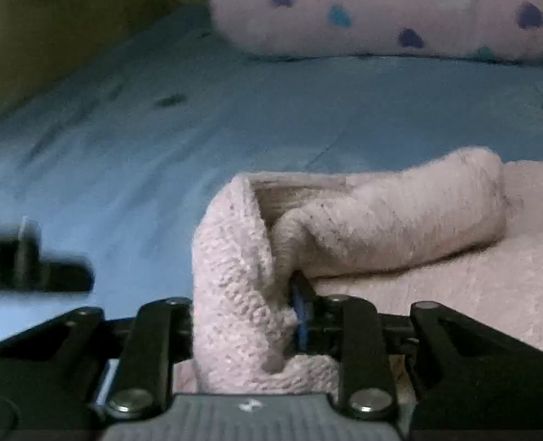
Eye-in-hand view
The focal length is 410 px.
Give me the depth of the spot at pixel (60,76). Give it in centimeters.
94.9 centimeters
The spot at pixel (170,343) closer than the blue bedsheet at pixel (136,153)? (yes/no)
Yes
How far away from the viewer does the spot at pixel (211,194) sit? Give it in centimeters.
38.3 centimeters
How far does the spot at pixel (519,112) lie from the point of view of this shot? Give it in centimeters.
41.1 centimeters
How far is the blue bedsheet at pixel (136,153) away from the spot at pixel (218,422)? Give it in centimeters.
49.5 centimeters
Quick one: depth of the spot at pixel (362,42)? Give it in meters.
0.633 meters
